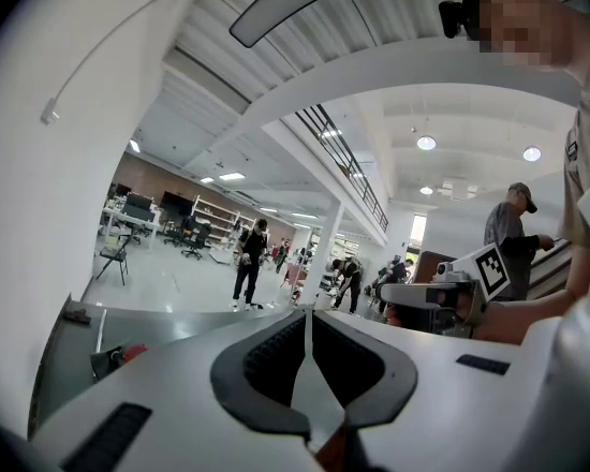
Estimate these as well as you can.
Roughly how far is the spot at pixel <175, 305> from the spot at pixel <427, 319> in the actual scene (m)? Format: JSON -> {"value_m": 2.99}
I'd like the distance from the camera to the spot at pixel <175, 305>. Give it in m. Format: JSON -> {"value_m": 2.14}
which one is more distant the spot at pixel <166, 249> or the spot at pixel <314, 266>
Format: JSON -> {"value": "spot at pixel <166, 249>"}
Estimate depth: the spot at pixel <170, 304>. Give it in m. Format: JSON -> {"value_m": 2.10}
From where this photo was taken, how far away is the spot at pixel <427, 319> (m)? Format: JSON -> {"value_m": 0.18}
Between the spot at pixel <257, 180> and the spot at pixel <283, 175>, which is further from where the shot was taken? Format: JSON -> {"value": "spot at pixel <257, 180>"}
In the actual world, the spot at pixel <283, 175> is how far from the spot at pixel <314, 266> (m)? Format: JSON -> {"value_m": 2.26}
